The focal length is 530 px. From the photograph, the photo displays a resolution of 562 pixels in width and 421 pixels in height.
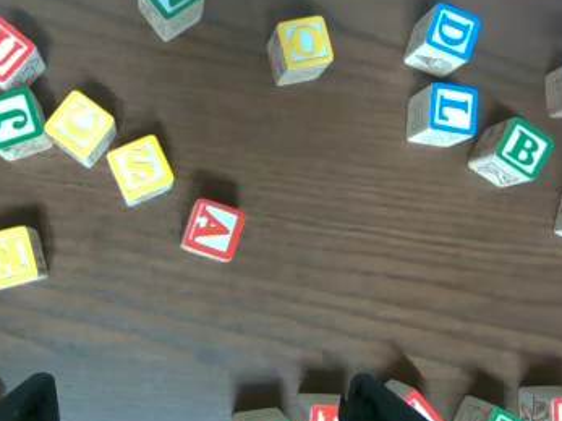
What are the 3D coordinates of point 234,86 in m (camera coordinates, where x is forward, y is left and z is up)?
(0.339, 0.031, 0.080)

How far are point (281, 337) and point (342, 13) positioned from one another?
217mm

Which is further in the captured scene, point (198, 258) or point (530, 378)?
point (530, 378)

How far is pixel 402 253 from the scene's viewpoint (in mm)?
354

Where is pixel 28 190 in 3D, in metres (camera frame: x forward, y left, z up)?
(0.301, 0.153, 0.013)

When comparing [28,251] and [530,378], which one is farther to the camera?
[530,378]

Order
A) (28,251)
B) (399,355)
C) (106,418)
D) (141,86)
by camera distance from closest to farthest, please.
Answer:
(28,251) < (106,418) < (141,86) < (399,355)

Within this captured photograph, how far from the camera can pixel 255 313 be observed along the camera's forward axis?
0.327 meters

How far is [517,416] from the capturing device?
33.2 cm

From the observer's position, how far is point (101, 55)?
32.1cm

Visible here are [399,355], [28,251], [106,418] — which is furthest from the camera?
[399,355]

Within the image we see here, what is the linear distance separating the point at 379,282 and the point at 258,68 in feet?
0.518

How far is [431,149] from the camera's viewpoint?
1.206 feet

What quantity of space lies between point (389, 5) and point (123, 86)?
0.187 m

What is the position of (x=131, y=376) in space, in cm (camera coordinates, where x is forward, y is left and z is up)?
(30.4, 8.9, -10.0)

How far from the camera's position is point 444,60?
354 mm

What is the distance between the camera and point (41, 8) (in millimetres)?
315

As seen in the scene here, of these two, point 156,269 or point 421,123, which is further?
point 421,123

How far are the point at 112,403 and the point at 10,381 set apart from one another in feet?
0.202

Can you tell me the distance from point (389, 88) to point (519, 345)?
0.616ft

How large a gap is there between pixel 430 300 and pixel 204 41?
221 millimetres

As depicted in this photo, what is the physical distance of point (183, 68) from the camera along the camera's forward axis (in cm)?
33.3

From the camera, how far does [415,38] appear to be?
35.9 cm
